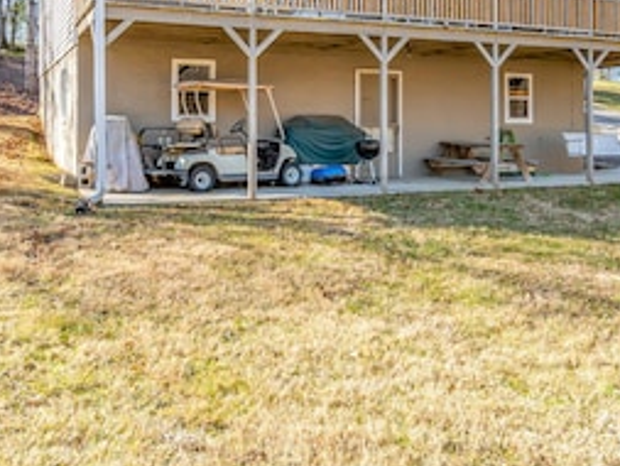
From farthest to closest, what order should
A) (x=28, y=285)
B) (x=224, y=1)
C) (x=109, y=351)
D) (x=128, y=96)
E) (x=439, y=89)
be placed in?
(x=439, y=89) > (x=128, y=96) > (x=224, y=1) > (x=28, y=285) > (x=109, y=351)

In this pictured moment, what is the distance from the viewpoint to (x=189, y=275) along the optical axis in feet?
23.6

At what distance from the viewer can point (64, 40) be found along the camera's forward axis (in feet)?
47.4

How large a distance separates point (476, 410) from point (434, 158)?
1091 cm

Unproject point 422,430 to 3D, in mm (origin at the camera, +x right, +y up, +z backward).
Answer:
(679, -1142, -4531)

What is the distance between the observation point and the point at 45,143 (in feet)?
59.7

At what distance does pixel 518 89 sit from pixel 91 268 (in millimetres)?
11871

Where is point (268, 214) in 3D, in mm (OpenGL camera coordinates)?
(-549, 296, -9946)

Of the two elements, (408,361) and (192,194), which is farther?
(192,194)

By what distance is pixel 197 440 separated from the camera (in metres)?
4.39

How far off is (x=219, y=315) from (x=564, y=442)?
295 centimetres

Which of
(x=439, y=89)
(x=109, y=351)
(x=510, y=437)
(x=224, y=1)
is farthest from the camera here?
(x=439, y=89)

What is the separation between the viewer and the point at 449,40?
12801 mm

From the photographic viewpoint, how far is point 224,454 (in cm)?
424

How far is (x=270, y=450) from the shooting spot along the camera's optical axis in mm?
4285

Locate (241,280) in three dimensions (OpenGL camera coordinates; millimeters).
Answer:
(-645, -416, -7137)

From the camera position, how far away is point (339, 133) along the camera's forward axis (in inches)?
512

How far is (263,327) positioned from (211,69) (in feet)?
27.7

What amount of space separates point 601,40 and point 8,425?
1262cm

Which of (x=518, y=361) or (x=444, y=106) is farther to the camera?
(x=444, y=106)

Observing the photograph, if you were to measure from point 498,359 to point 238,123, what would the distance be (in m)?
8.72

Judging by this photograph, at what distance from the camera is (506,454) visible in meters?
4.29

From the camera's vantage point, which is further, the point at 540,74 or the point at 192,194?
the point at 540,74
